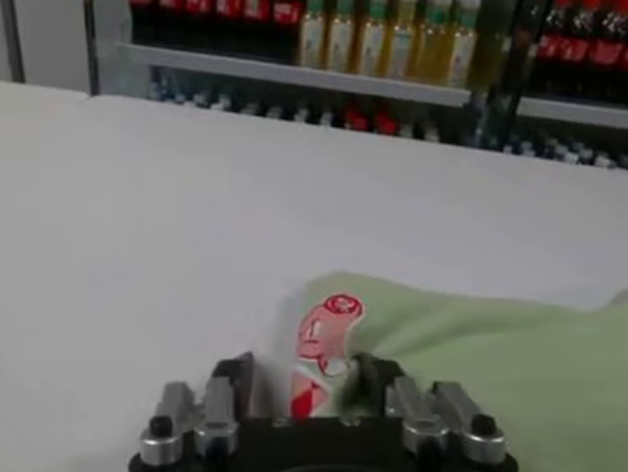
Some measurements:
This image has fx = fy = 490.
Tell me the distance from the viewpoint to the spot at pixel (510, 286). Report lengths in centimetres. 36.9
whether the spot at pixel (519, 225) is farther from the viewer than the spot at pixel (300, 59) no
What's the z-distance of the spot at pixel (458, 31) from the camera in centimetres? 120.7
